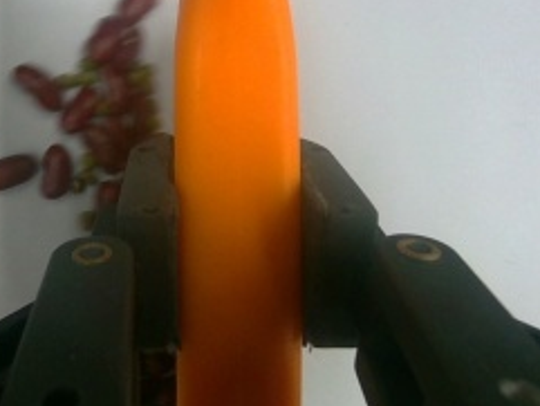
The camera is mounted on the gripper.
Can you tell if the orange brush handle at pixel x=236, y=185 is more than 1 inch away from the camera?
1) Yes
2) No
1
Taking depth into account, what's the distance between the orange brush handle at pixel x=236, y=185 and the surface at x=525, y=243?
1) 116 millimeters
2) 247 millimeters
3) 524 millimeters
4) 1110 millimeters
2
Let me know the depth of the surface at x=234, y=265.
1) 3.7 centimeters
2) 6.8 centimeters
2
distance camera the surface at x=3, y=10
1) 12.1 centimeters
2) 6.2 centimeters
1
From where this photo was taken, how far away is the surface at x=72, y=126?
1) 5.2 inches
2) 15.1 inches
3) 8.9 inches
1
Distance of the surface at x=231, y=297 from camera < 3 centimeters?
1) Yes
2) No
2
